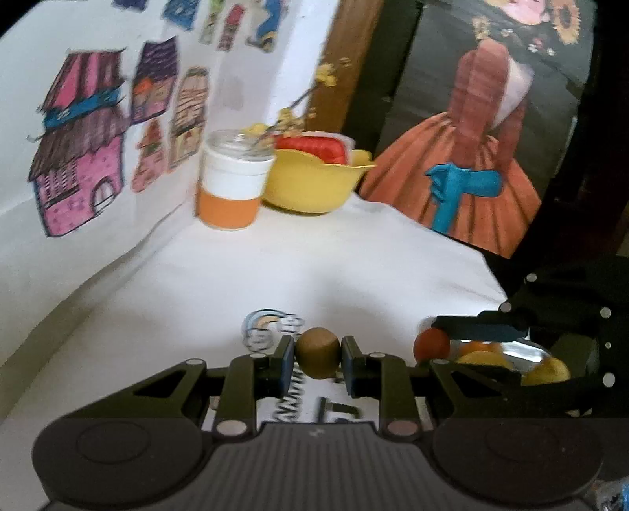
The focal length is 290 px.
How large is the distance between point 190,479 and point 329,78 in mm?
403

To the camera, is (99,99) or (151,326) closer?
(99,99)

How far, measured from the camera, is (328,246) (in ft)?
1.25

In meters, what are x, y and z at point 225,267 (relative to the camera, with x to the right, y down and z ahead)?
(-0.091, -0.005, 0.281)

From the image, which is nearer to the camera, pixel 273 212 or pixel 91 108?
pixel 91 108

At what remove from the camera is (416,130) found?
0.69 metres

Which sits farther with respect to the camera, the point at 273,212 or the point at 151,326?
the point at 273,212

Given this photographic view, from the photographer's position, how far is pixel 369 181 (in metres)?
0.79

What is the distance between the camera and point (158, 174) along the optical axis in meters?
0.21

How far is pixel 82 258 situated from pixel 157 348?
0.08 metres

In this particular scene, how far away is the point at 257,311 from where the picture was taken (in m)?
0.25

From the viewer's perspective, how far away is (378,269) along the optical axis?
366 mm

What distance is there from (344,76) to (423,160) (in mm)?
373

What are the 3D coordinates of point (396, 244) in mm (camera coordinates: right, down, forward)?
(124, -45, 448)

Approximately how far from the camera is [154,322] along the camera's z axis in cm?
19.8

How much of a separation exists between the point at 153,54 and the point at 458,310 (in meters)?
0.40

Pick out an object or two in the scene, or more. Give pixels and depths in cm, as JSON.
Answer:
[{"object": "bench", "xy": [315, 267], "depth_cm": 33.0}, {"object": "brown kiwi", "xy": [317, 352], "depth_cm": 14.9}]

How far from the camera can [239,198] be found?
0.32 meters
